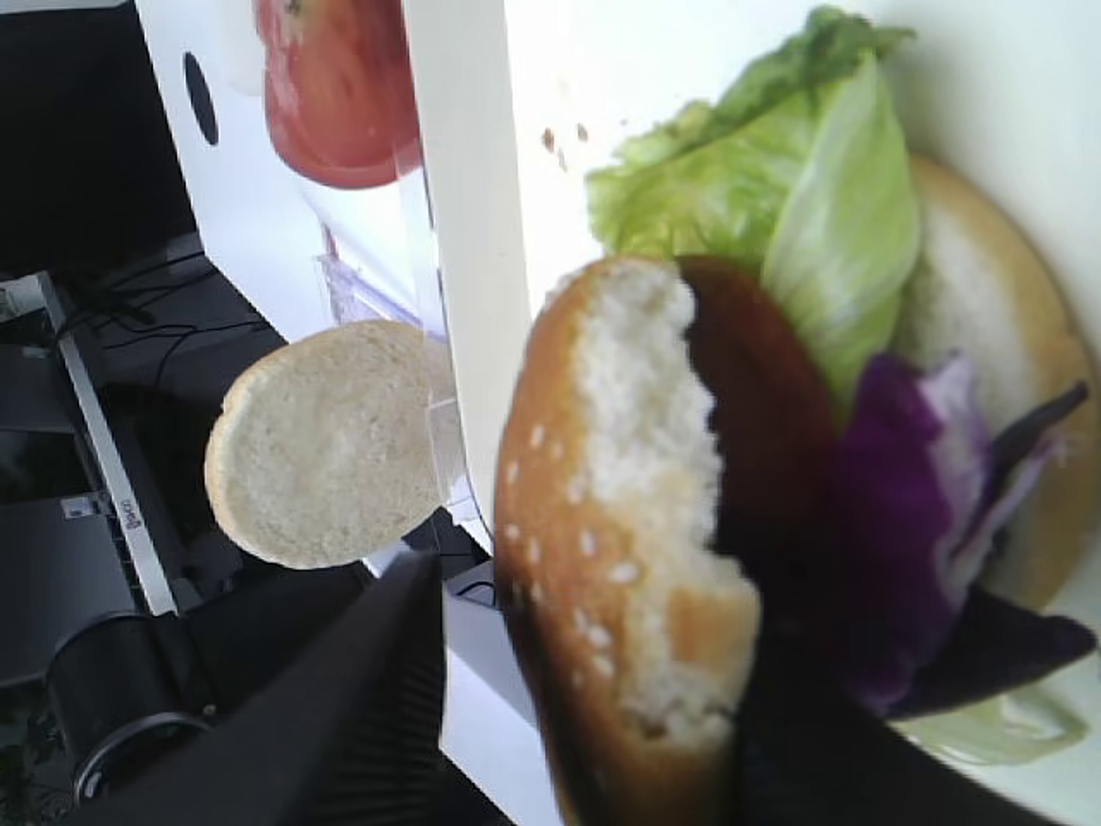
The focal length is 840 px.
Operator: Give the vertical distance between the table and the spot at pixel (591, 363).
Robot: about 7 cm
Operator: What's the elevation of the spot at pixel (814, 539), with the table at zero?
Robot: about 4 cm
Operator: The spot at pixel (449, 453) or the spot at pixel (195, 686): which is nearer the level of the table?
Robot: the spot at pixel (449, 453)
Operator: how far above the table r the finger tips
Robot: about 7 cm
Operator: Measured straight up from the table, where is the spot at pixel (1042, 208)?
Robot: about 0 cm
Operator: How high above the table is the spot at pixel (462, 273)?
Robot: about 2 cm
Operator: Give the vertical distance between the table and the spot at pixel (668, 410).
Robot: about 7 cm
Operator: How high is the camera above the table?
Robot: about 11 cm
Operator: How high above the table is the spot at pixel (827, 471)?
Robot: about 4 cm
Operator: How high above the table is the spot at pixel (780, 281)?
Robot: about 3 cm
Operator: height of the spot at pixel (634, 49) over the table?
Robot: about 0 cm
